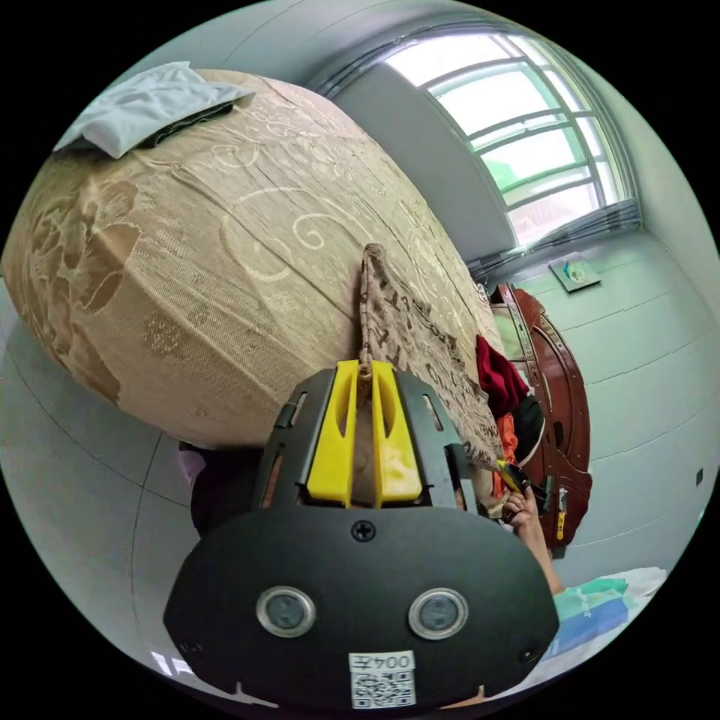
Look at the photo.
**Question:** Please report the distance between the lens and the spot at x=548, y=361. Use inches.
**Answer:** ~56 in

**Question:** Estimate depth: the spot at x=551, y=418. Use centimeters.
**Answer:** ~114 cm

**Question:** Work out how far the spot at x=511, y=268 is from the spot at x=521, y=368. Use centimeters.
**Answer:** ~159 cm

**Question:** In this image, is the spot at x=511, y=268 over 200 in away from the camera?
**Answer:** no

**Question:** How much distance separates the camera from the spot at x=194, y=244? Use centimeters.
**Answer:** ~14 cm

